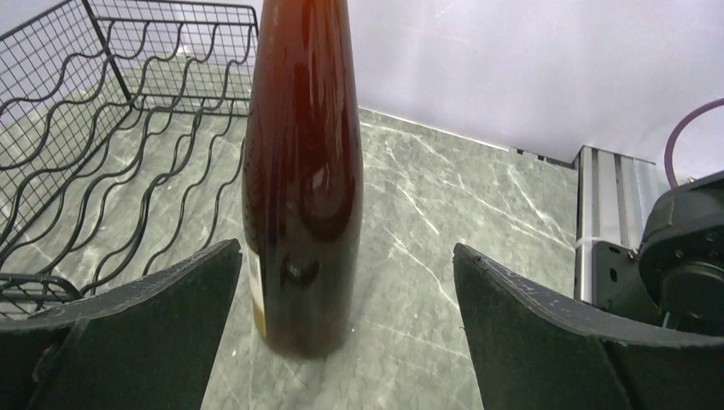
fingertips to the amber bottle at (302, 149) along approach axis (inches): 2
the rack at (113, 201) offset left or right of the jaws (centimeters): 26 left
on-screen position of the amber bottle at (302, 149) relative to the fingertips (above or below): above
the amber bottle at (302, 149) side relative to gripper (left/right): left
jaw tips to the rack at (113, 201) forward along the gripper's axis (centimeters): 17
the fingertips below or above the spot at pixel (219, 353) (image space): above
